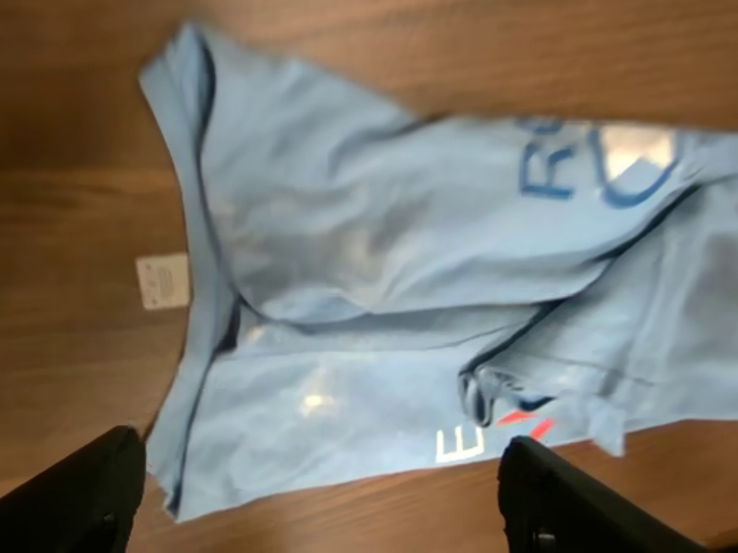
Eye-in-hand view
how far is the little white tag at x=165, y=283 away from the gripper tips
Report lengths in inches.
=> 6.7 in
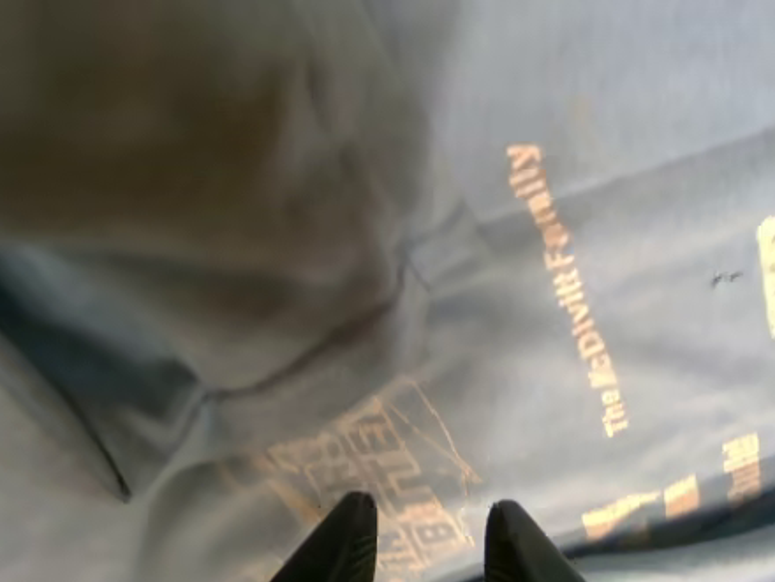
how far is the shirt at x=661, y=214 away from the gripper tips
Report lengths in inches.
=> 3.7 in
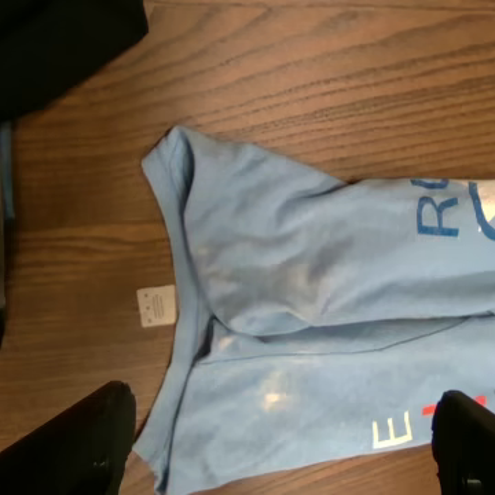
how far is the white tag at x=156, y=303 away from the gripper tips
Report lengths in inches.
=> 8.3 in
